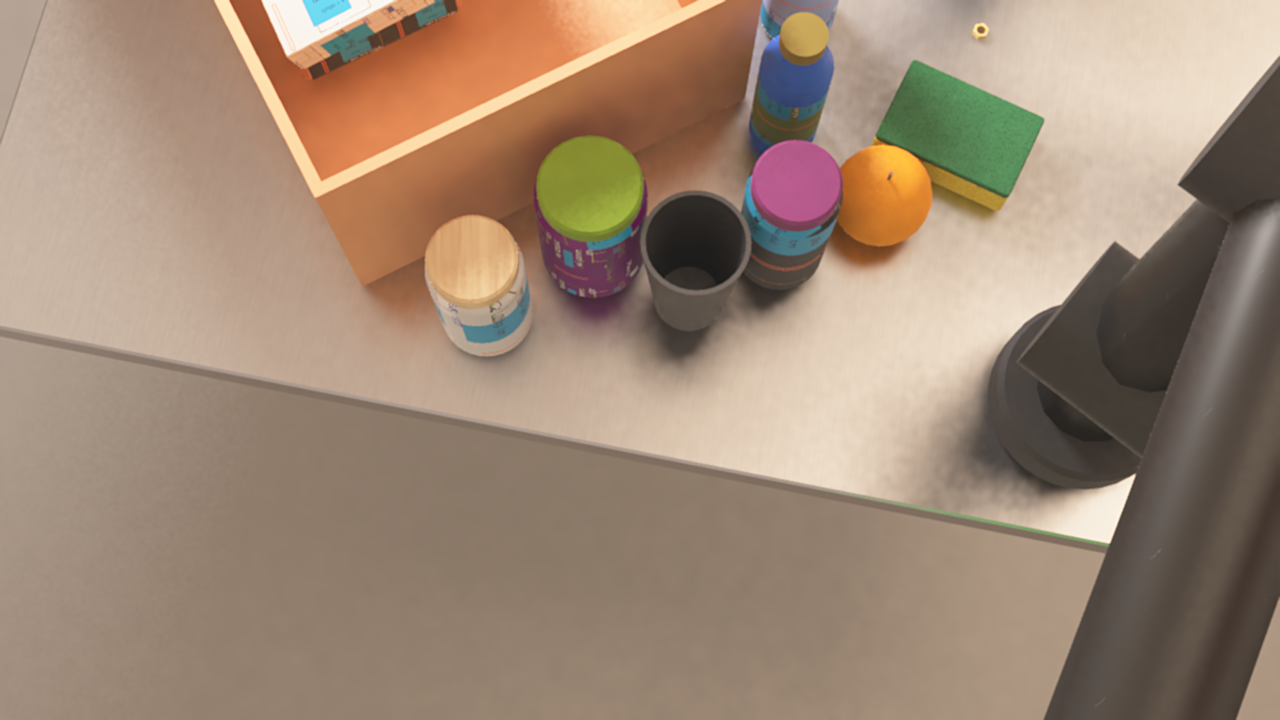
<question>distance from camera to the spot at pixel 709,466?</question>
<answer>1052 millimeters</answer>
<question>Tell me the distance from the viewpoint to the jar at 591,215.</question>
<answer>963 millimeters</answer>
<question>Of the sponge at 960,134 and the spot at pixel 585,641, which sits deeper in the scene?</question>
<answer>The spot at pixel 585,641</answer>
